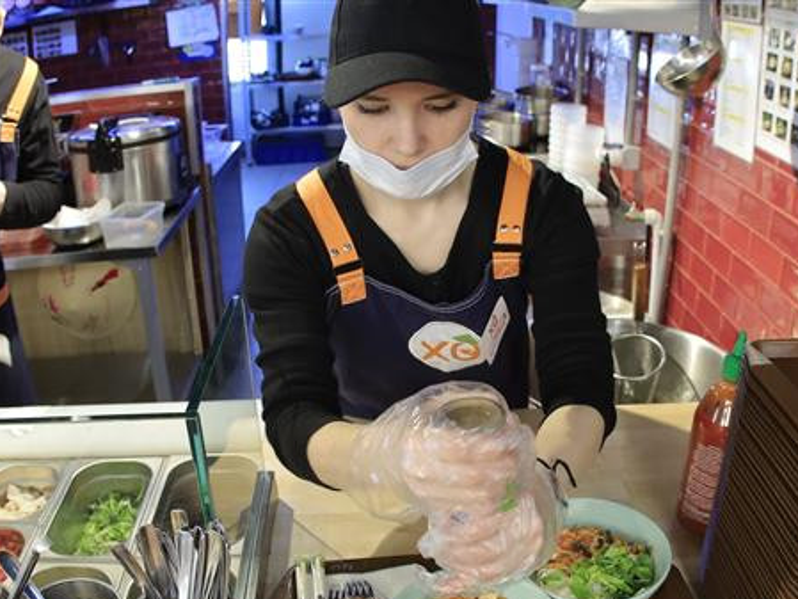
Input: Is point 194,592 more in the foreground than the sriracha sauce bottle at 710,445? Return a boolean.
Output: true
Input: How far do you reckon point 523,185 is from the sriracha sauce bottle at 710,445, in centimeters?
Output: about 37.8 cm
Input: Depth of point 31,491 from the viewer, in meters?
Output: about 1.497 m
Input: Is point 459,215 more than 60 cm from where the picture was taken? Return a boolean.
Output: true
